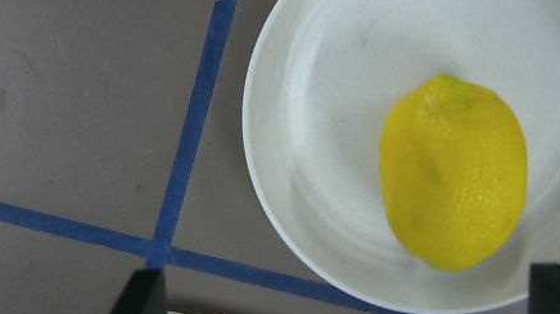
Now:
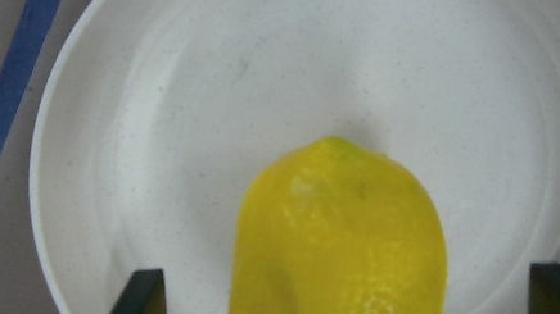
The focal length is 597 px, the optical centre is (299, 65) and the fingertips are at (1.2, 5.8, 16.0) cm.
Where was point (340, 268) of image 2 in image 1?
[463, 150]
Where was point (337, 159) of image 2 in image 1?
[447, 87]
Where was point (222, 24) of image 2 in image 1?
[345, 15]
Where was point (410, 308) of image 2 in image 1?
[509, 171]
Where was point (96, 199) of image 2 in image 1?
[277, 146]
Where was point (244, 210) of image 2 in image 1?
[386, 132]
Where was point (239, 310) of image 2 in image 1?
[400, 189]
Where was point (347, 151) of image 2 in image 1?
[452, 81]
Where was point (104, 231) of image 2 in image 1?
[284, 167]
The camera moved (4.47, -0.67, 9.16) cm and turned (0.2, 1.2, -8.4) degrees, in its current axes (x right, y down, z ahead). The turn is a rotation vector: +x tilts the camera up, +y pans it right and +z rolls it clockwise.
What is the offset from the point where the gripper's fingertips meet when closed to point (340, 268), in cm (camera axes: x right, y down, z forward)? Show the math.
Same point in image 1: (463, 150)
Lens distortion: small
With the camera's turn undone = (463, 150) rotated by (-0.2, -1.2, 8.4) degrees = (436, 174)
Shift in x = 436 - 340 = 96 px
Pixels from centre = 436 - 299 = 137 px
Depth = (focal length * move right - pixels from centre * move ahead) / shift = (597 * 4.47 - 137 * 9.16) / 96 = (2668.59 - 1254.92) / 96 = 1413.67 / 96 = 14.7 cm
Right of the camera = (x - centre x) * depth / focal length = (340 - 299) * 14.7 / 597 = 1.0 cm
Down from the camera = (y - centre y) * depth / focal length = (268 - 65) * 14.7 / 597 = 5.0 cm
From the fingertips = (right, down, depth) - fingertips = (1.0, 5.0, 14.7) - (1.2, 5.8, 16.0) = (-0.2, -0.8, -1.3) cm
Between the fingers? yes
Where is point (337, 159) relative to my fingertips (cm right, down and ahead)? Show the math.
Same point in image 1: (447, 87)
Lens distortion: small
With the camera's turn undone = (447, 87) rotated by (-0.2, -1.2, 8.4) degrees = (429, 109)
Shift in x = 429 - 337 = 92 px
Pixels from centre = 429 - 299 = 130 px
Depth = (focal length * move right - pixels from centre * move ahead) / shift = (597 * 4.47 - 130 * 9.16) / 92 = (2668.59 - 1190.8) / 92 = 1477.79 / 92 = 16.1 cm
Right of the camera = (x - centre x) * depth / focal length = (337 - 299) * 16.1 / 597 = 1.0 cm
Down from the camera = (y - centre y) * depth / focal length = (159 - 65) * 16.1 / 597 = 2.5 cm
From the fingertips = (right, down, depth) - fingertips = (1.0, 2.5, 16.1) - (1.2, 5.8, 16.0) = (-0.2, -3.3, 0.1) cm
Between the fingers? no
